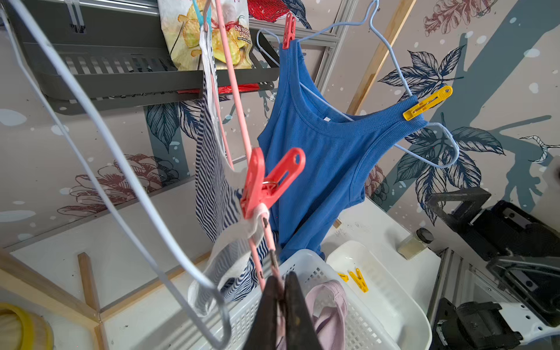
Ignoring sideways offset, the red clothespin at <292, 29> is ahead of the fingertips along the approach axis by 357 mm.
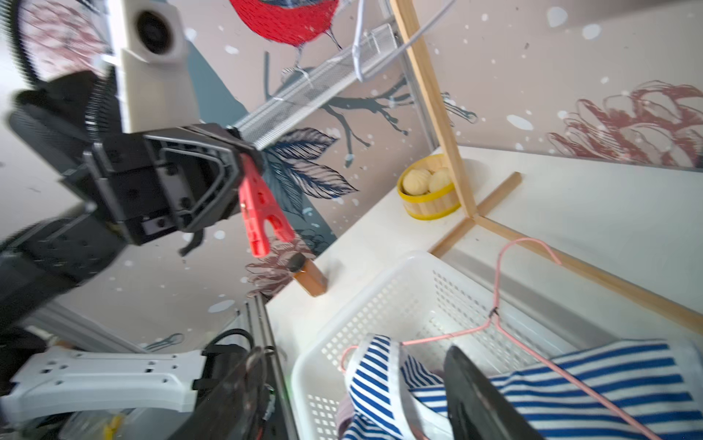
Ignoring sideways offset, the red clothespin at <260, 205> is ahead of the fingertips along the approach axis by 65 mm.
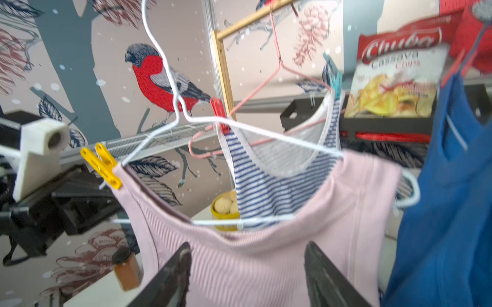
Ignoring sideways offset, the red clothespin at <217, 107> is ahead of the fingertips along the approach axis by 209 mm.
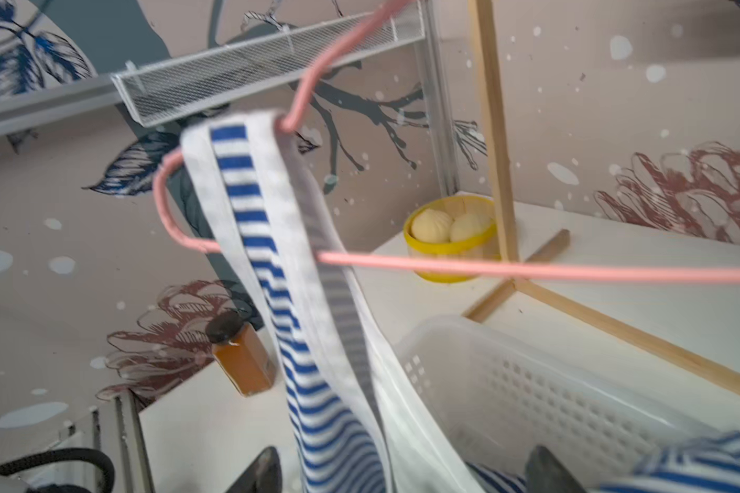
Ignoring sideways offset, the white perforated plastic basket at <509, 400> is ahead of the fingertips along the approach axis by 171 mm.
